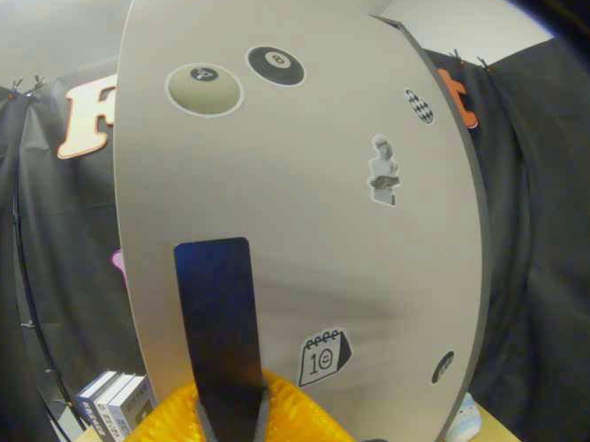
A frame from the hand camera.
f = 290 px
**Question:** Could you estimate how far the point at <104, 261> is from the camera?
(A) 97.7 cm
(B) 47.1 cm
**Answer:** B

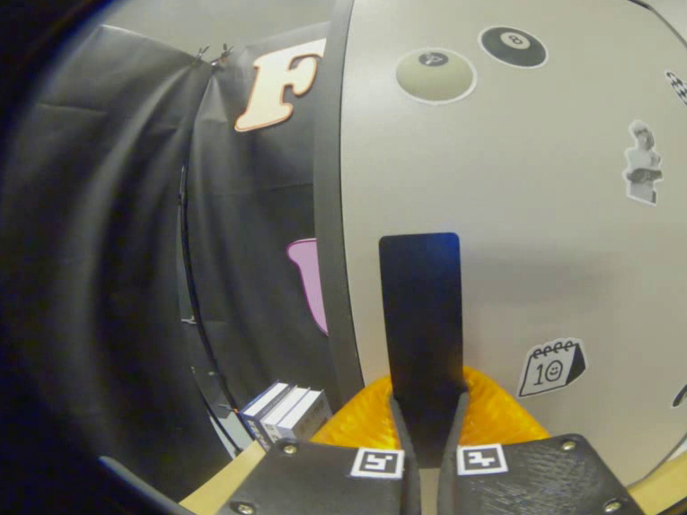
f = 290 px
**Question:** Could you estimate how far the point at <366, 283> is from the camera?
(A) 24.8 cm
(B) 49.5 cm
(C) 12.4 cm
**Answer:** C

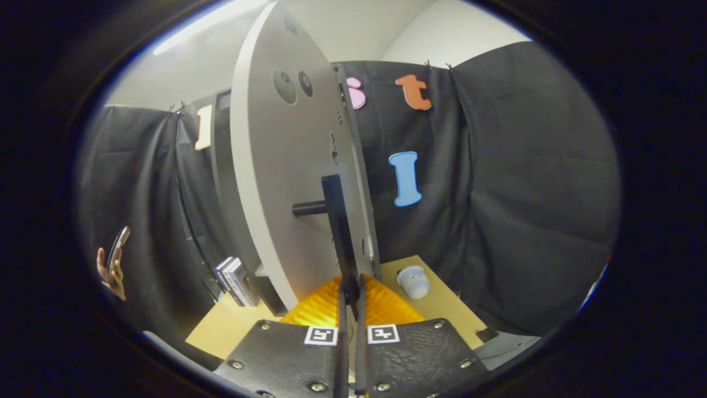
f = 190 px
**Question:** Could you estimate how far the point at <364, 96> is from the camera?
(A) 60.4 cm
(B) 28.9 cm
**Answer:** A

